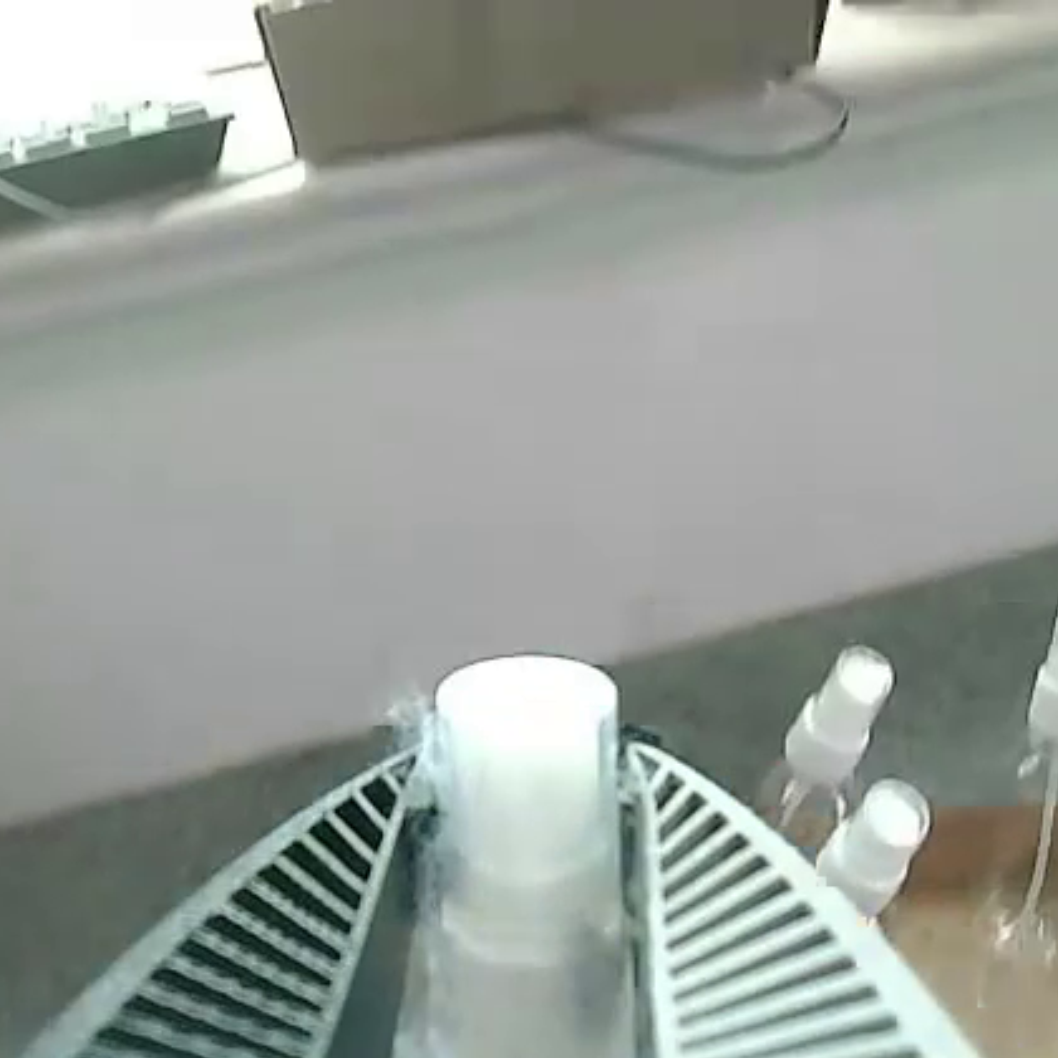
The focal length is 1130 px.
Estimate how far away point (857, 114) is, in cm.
42.9
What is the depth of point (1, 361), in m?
0.44
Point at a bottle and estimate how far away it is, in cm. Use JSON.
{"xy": [804, 794], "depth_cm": 37.6}
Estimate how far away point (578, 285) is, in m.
0.47
